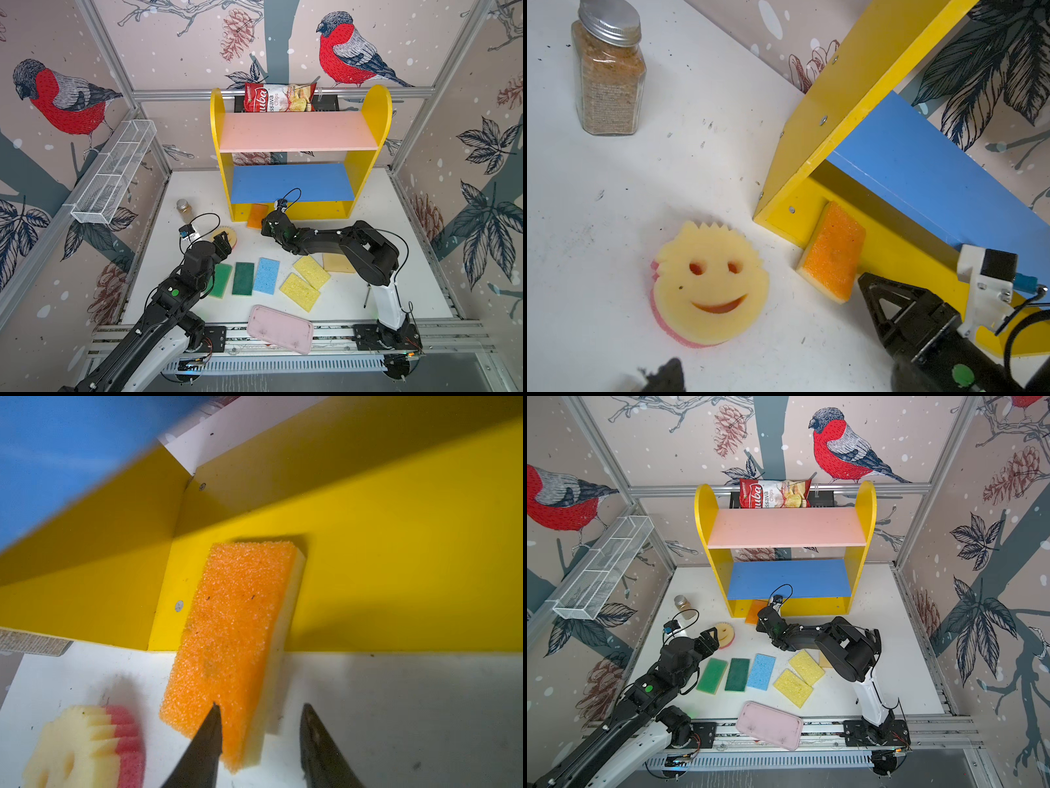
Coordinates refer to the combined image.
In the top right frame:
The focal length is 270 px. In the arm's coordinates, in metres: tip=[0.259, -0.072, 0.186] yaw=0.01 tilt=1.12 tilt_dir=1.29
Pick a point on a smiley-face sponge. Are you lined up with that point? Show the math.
Smiley-face sponge: pixel (709, 291)
Going straight down, the gripper lands at: (669, 389)
Gap right in the picture ~ 0.011 m
Gap up in the picture ~ 0.068 m
Picture right, in the arm's axes = (cos(yaw), sin(yaw)) = (cos(0.01), sin(0.01)) = (1.000, 0.010)
Picture up, in the arm's axes = (-sin(yaw), cos(yaw)) = (-0.010, 1.000)
Move = gap right * picture right + gap up * picture up = 0.011 * (1.000, 0.010) + 0.068 * (-0.010, 1.000) = (0.010, 0.068) m
Goal = tip + move = (0.259, -0.072) + (0.010, 0.068) = (0.269, -0.004) m
Distance to move = sqrt(0.010**2 + 0.068**2) = 0.069 m
Lined up (within 0.02 m)? 0.069 >= 0.02, so no
